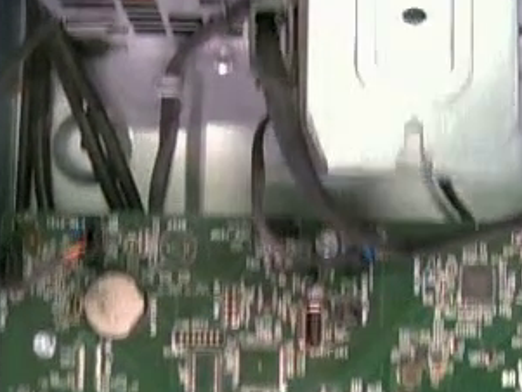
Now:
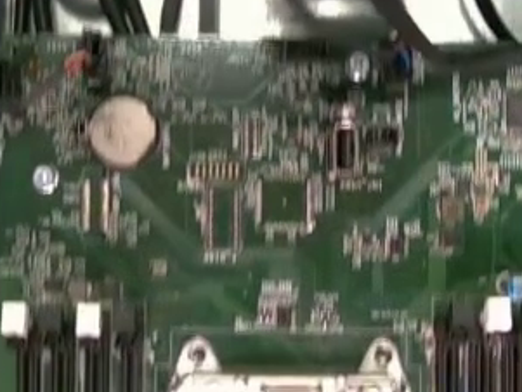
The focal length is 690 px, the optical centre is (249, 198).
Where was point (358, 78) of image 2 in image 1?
[327, 255]
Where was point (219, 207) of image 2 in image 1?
[201, 370]
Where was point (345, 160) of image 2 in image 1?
[313, 339]
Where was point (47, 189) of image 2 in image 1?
[46, 354]
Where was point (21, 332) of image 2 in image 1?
out of view
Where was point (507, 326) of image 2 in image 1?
out of view
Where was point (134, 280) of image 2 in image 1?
out of view
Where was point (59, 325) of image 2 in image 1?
out of view
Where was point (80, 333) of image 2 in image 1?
out of view
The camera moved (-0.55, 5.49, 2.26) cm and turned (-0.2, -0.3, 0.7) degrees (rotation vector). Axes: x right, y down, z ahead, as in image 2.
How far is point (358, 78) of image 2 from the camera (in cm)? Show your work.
Match in image 1: (327, 255)
Lens distortion: small
Corrected for the turn = (327, 255) rotated by (0.2, 0.3, -0.7) degrees = (331, 252)
Shift in y = 252 - 78 = 174 px
Pixels from centre = 252 - 198 = 54 px
Depth = (focal length · move down - pixels from centre · move ahead) / shift = (690 · 5.49 - 54 · 2.26) / 174 = (3788.1 - 122.04) / 174 = 3666.06 / 174 = 21.1 cm
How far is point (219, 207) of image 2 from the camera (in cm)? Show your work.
Match in image 1: (201, 370)
Lens distortion: small
Corrected for the turn = (201, 370) rotated by (0.2, 0.3, -0.7) degrees = (207, 368)
Shift in y = 368 - 207 = 161 px
Pixels from centre = 368 - 198 = 170 px
Depth = (focal length · move down - pixels from centre · move ahead) / shift = (690 · 5.49 - 170 · 2.26) / 161 = (3788.1 - 384.2) / 161 = 3403.9 / 161 = 21.1 cm
